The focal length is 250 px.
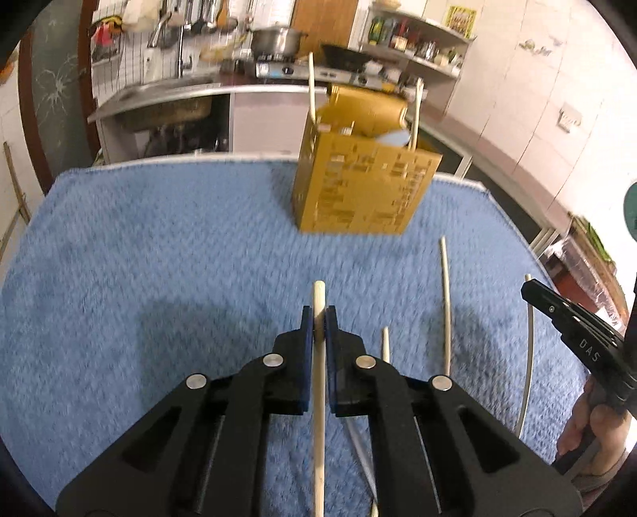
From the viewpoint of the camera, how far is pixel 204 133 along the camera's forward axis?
1.211 meters

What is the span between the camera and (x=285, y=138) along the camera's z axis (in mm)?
1121

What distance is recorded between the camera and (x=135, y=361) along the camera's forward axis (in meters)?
0.156

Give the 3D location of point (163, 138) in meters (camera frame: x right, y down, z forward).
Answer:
(-0.908, -0.675, 1.120)

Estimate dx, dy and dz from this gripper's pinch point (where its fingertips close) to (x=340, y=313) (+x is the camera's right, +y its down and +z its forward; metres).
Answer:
(0.022, 0.024, 0.106)

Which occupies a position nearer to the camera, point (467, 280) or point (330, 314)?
point (330, 314)

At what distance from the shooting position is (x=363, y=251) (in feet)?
0.983

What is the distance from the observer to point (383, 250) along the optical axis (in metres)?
0.309

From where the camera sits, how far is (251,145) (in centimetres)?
106.0

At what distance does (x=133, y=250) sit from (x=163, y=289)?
0.073 m

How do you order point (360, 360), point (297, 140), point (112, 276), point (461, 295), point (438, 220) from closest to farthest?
point (360, 360) → point (112, 276) → point (461, 295) → point (438, 220) → point (297, 140)

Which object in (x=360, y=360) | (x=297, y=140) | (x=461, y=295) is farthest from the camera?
(x=297, y=140)

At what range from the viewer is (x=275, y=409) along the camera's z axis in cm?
6.5

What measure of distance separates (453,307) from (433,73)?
1917 millimetres

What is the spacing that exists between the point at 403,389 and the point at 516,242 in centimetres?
56.1

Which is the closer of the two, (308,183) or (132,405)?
(132,405)

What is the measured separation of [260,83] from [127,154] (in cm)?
79.6

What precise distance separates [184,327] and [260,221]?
0.158 metres

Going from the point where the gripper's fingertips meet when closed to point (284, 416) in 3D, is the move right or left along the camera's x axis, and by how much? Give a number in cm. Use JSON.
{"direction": "left", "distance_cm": 2.7}

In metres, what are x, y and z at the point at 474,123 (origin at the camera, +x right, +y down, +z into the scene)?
(1.064, -0.891, 1.248)

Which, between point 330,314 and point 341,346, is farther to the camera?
point 330,314

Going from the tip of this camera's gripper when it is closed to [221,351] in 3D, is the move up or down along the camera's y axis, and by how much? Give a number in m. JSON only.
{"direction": "down", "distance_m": 0.049}

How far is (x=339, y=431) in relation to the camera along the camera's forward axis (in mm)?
161

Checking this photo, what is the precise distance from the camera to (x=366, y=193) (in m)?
0.270

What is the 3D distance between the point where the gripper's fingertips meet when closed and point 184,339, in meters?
0.135

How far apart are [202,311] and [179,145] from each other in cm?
120.6

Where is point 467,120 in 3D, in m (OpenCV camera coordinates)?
(1.035, -0.922, 1.286)
